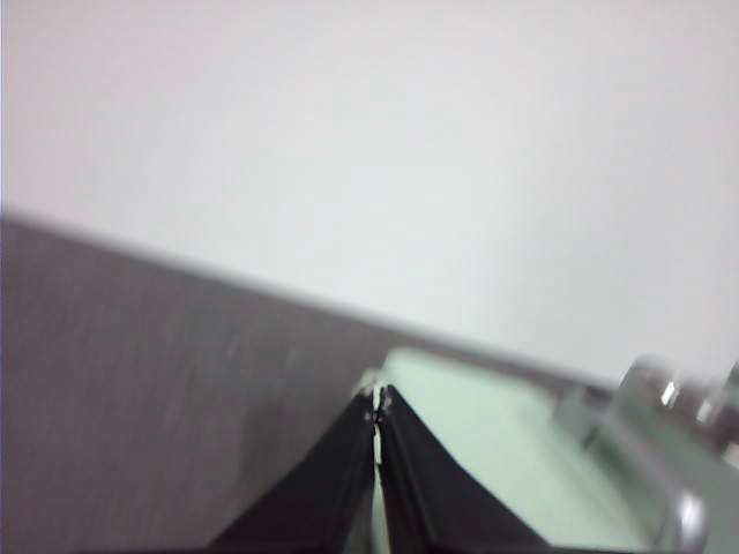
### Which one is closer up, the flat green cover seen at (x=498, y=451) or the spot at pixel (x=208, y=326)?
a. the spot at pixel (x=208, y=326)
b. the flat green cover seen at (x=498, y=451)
b

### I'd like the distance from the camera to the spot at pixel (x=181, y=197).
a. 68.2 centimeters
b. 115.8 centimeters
a

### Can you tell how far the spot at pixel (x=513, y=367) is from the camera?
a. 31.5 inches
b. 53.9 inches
a

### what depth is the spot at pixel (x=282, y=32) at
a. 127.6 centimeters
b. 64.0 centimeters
b

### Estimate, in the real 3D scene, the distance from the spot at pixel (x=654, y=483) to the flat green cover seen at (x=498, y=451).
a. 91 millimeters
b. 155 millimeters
a

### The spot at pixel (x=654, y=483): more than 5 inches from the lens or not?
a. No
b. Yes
b

